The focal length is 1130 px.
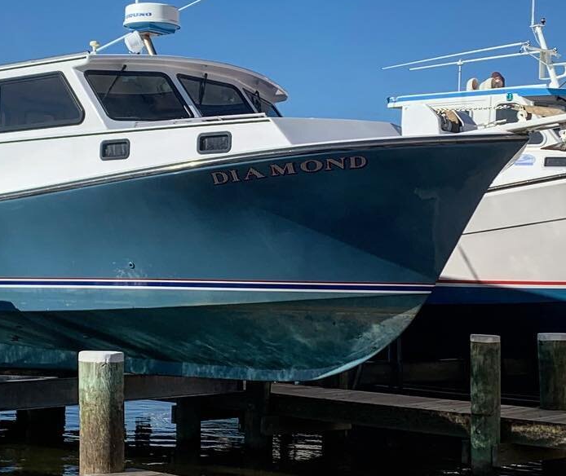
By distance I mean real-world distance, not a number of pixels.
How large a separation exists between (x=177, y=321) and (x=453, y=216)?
2376 millimetres

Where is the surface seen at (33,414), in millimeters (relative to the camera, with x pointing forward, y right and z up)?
(12147, -2690, -1899)

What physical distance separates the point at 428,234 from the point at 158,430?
6214 mm

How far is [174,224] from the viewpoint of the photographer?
8.91 metres

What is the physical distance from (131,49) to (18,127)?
4.91 feet

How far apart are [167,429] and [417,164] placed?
6.77 metres

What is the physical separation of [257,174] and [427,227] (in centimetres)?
142

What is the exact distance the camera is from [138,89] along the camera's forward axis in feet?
31.6

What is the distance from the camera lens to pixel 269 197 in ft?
28.4

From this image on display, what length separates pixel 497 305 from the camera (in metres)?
12.2

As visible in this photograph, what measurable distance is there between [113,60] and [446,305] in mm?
4944

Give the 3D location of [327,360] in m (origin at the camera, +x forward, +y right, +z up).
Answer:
(9.18, 0.36, -1.00)

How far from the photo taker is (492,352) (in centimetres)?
908

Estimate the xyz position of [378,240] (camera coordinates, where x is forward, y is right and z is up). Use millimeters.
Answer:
(8777, 736, -22)

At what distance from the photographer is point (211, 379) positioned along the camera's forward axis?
10.7 metres

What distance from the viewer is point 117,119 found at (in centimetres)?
951

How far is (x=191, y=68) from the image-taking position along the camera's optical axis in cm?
985

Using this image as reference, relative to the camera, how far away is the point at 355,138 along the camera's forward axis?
916cm
